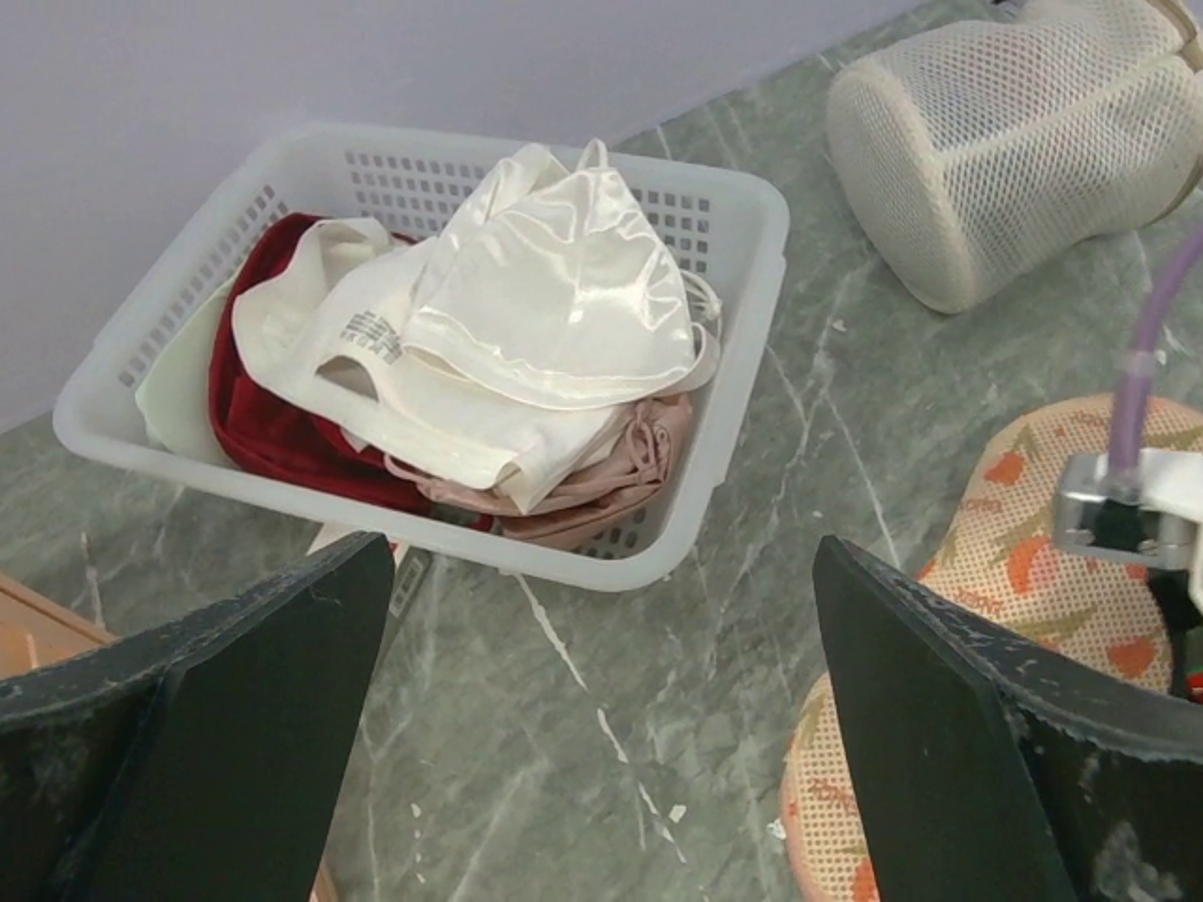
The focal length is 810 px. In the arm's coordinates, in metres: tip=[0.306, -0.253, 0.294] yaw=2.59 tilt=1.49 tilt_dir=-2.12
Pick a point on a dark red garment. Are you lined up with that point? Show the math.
Dark red garment: pixel (273, 433)
Spot straight below the gripper: (675, 830)
Error right in the image ≈ -0.226 m
Error up in the image ≈ 0.205 m
Image right, in the arm's axes = (cos(yaw), sin(yaw)) = (cos(2.59), sin(2.59)) = (-0.852, 0.524)
Image up, in the arm's axes = (-sin(yaw), cos(yaw)) = (-0.524, -0.852)
Move = error right × image right + error up × image up = -0.226 × (-0.852, 0.524) + 0.205 × (-0.524, -0.852) = (0.085, -0.293) m
Goal = tip + move = (0.306, -0.253) + (0.085, -0.293) = (0.391, -0.546) m
Length of the move = √(0.085² + (-0.293)²) = 0.305 m
Lined up (within 0.02 m)? 0.305 ≥ 0.02, so no
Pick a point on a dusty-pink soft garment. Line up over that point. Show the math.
Dusty-pink soft garment: pixel (609, 489)
Spot straight below the gripper: (675, 830)
Error right in the image ≈ -0.028 m
Error up in the image ≈ 0.152 m
Image right, in the arm's axes = (cos(yaw), sin(yaw)) = (cos(2.59), sin(2.59)) = (-0.852, 0.524)
Image up, in the arm's axes = (-sin(yaw), cos(yaw)) = (-0.524, -0.852)
Move = error right × image right + error up × image up = -0.028 × (-0.852, 0.524) + 0.152 × (-0.524, -0.852) = (-0.056, -0.144) m
Goal = tip + move = (0.306, -0.253) + (-0.056, -0.144) = (0.250, -0.397) m
Length of the move = √((-0.056)² + (-0.144)²) = 0.155 m
Lined up to begin with (within 0.02 m)? 0.155 ≥ 0.02, so no
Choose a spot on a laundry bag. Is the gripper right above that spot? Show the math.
Laundry bag: pixel (1025, 130)
Spot straight below the gripper: (675, 830)
Error right in the image ≈ 0.199 m
Error up in the image ≈ 0.315 m
Image right, in the arm's axes = (cos(yaw), sin(yaw)) = (cos(2.59), sin(2.59)) = (-0.852, 0.524)
Image up, in the arm's axes = (-sin(yaw), cos(yaw)) = (-0.524, -0.852)
Move = error right × image right + error up × image up = 0.199 × (-0.852, 0.524) + 0.315 × (-0.524, -0.852) = (-0.335, -0.164) m
Goal = tip + move = (0.306, -0.253) + (-0.335, -0.164) = (-0.029, -0.417) m
Length of the move = √((-0.335)² + (-0.164)²) = 0.373 m
Lined up (within 0.02 m)? 0.373 ≥ 0.02, so no
